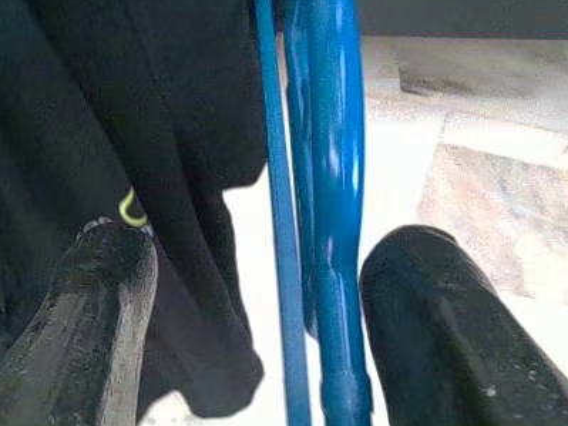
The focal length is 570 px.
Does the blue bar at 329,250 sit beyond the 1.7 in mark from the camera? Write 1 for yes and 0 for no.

1

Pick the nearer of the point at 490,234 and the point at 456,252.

The point at 456,252 is nearer the lens.

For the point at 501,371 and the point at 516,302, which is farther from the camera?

The point at 516,302 is further away.

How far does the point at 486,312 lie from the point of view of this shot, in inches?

Roughly 3 in from the viewpoint.

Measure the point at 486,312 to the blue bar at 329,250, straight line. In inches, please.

Looks like 1 in.

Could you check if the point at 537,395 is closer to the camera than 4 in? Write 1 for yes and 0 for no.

1

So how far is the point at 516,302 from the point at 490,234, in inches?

It's about 4 in.

